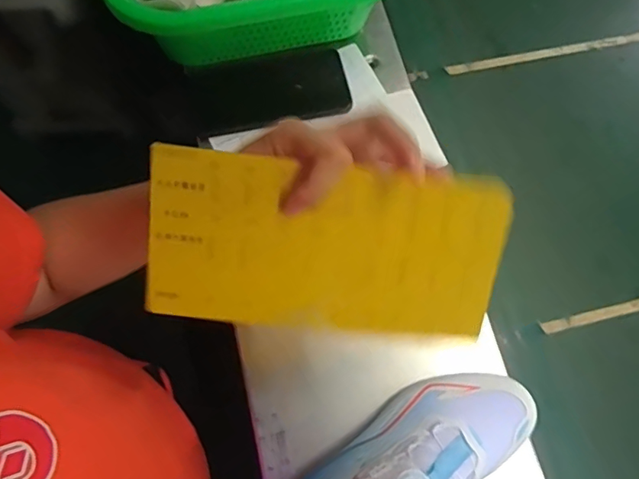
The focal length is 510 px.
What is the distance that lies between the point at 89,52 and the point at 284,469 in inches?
47.88

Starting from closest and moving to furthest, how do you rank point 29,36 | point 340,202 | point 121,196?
1. point 340,202
2. point 121,196
3. point 29,36

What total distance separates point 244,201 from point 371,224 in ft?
0.23

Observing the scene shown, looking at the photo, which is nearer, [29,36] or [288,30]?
[288,30]

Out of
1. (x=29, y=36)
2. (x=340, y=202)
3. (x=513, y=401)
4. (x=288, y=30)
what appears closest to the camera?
(x=340, y=202)

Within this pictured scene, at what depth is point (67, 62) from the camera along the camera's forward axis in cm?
128.2

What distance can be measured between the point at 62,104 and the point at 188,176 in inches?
51.85

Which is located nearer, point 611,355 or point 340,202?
point 340,202

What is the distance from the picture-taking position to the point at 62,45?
1.27m

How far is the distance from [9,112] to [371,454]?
1396 millimetres

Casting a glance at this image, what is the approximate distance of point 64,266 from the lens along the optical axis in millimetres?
400

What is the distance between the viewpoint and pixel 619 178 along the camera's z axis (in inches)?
22.58

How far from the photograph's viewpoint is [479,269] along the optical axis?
0.28m

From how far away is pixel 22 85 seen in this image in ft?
4.22

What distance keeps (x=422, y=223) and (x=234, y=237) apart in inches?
4.07

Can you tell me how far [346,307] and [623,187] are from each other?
1.443 feet

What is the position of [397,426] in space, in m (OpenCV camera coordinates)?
(0.062, 0.150, 0.404)

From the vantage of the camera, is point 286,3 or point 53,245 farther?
point 286,3

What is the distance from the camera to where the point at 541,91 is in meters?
0.60

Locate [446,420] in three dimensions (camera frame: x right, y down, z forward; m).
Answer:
(0.100, 0.144, 0.401)

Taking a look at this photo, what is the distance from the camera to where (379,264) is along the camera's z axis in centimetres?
28.4

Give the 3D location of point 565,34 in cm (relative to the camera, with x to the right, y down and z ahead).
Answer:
(31.7, -26.4, 65.2)

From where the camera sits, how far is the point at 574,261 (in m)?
0.55
